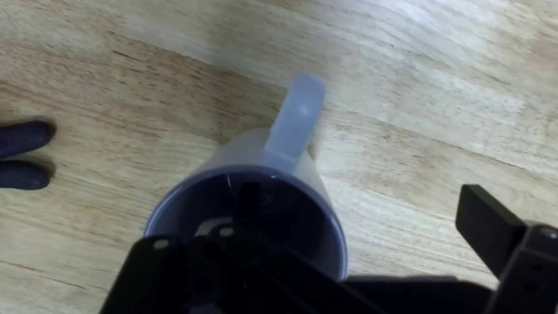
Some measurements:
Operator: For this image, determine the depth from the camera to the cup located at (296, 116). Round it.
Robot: 16 centimeters
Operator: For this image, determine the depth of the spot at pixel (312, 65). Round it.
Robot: 25 centimeters
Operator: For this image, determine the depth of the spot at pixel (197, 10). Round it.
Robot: 25 centimeters
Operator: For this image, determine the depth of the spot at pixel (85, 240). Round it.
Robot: 30 centimeters
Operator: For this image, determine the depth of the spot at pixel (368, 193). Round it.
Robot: 28 centimeters
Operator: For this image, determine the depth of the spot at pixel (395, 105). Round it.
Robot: 26 centimeters
